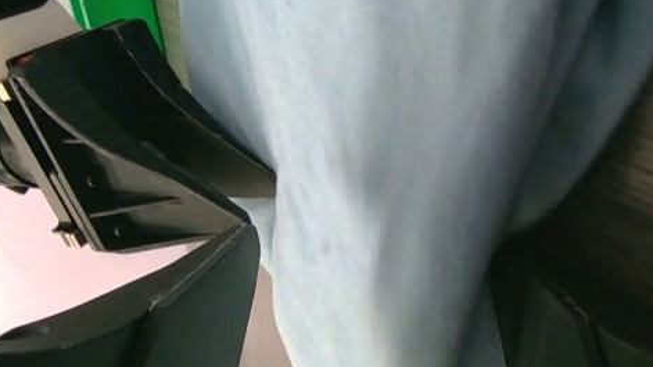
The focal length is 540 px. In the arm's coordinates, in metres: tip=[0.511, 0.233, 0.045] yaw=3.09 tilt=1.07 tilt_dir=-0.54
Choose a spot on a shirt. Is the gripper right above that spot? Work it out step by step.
Shirt: pixel (380, 47)
Going straight down, the gripper lands at: (371, 236)
Error right in the image: about 0.000 m
Error up in the image: about 0.051 m
Image right, in the arm's axes = (cos(yaw), sin(yaw)) = (cos(3.09), sin(3.09)) = (-0.999, 0.052)
Image up, in the arm's axes = (-sin(yaw), cos(yaw)) = (-0.052, -0.999)
Move = error right * image right + error up * image up = 0.000 * (-0.999, 0.052) + 0.051 * (-0.052, -0.999) = (-0.003, -0.051) m
Goal = tip + move = (0.511, 0.233) + (-0.003, -0.051) = (0.508, 0.182) m
Length of the move = sqrt((-0.003)^2 + (-0.051)^2) = 0.051 m
Lined up (within 0.02 m)? 0.051 >= 0.02, so no
